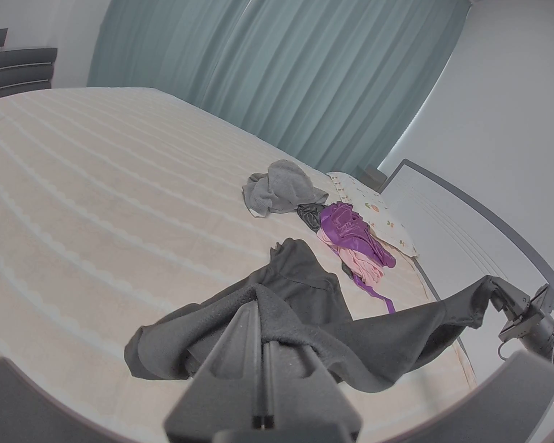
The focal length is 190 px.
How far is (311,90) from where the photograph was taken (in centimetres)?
129.5

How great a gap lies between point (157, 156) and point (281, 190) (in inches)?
13.95

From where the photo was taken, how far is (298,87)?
1290 mm

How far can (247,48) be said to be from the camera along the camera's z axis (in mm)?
1117

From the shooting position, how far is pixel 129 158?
1.183ft

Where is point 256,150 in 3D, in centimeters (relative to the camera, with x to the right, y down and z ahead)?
(-10.6, -37.2, 93.4)

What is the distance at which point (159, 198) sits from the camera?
1.086ft

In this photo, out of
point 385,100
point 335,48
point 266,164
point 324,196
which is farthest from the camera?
point 385,100

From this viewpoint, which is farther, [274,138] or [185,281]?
[274,138]

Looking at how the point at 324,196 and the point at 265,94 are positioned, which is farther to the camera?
the point at 265,94

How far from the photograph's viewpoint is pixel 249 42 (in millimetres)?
1091

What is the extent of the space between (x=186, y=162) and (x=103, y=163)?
8.90 inches

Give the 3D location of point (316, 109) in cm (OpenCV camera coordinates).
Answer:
(34.1, -91.8, 137.9)

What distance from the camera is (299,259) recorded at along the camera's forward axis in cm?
40.6

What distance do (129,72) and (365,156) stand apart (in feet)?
8.15

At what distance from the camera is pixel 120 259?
0.682ft

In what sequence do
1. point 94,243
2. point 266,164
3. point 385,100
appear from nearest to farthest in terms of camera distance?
1. point 94,243
2. point 266,164
3. point 385,100

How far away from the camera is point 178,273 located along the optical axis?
9.88 inches

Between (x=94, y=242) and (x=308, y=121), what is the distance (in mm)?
1606

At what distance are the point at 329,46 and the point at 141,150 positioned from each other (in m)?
1.56

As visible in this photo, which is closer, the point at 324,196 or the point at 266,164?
the point at 324,196

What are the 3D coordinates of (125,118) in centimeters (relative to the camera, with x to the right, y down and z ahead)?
(-54.4, -37.1, 49.2)

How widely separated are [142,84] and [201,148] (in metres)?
1.60
